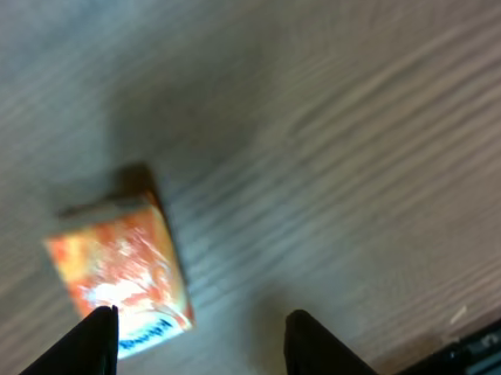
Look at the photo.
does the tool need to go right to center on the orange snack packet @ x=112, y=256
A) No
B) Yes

A

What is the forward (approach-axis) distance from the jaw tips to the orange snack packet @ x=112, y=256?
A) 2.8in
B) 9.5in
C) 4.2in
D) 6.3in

A

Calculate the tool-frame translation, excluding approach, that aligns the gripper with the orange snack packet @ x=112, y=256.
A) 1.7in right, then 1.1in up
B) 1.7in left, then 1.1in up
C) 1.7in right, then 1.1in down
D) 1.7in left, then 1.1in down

D

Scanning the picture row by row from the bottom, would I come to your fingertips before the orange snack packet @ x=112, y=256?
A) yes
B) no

A

